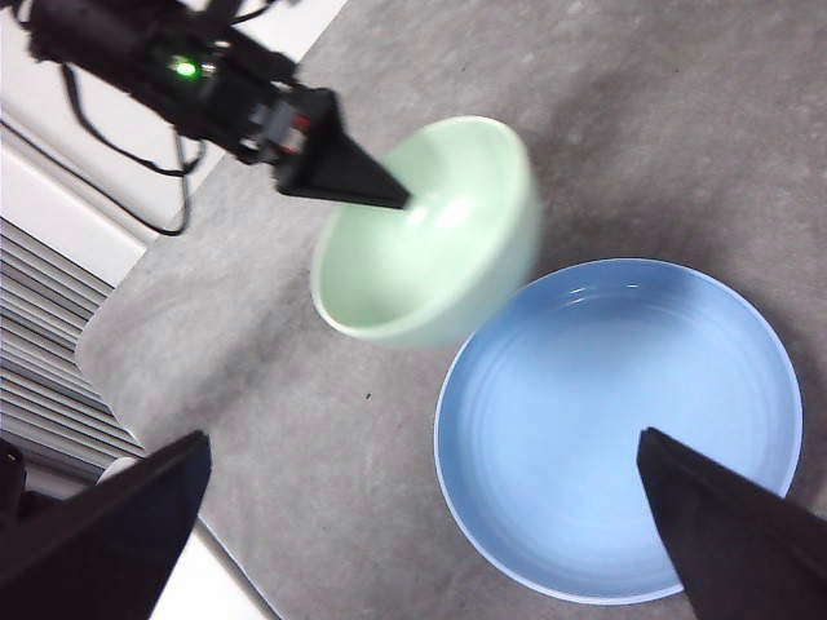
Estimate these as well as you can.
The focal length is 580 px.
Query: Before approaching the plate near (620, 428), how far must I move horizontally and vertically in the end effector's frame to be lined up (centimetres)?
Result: right by 11.1 centimetres, down by 11.1 centimetres
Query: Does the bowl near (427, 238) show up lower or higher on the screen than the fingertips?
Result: higher
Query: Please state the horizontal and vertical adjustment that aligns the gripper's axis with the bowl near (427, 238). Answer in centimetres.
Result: right by 0.2 centimetres, down by 2.7 centimetres
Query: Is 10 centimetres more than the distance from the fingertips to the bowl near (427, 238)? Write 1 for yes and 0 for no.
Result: 0
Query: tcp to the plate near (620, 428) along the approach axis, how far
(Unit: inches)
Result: ~7.1 inches
